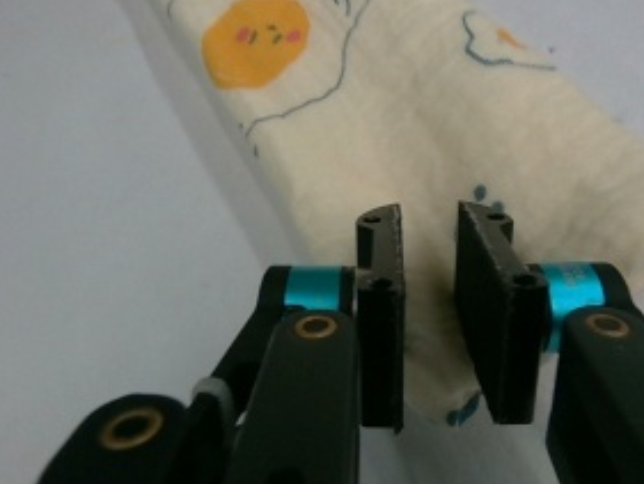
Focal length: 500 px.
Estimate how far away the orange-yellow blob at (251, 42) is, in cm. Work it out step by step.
True size ≈ 3.5 cm
Edge pixels: (202, 46), (304, 38)
Apparent size = √((304 - 202)² + (46 - 38)²) = 102 px
Depth = focal length · true size / apparent size = 500 · 3.5 / 102 = 17.2 cm
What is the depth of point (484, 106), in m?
0.12
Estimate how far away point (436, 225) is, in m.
0.11
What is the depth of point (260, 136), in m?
0.14
